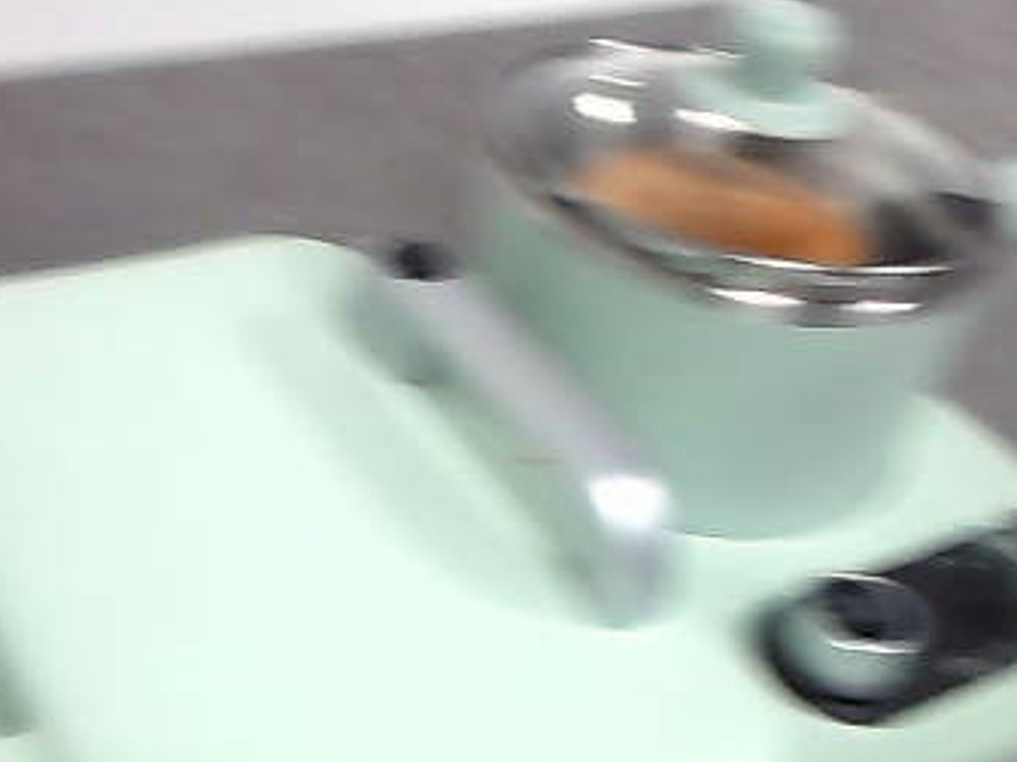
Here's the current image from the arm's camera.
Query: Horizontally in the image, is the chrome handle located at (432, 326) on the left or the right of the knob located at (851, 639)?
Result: Left
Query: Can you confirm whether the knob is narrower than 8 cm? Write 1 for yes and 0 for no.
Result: 1
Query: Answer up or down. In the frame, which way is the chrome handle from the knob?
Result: Up
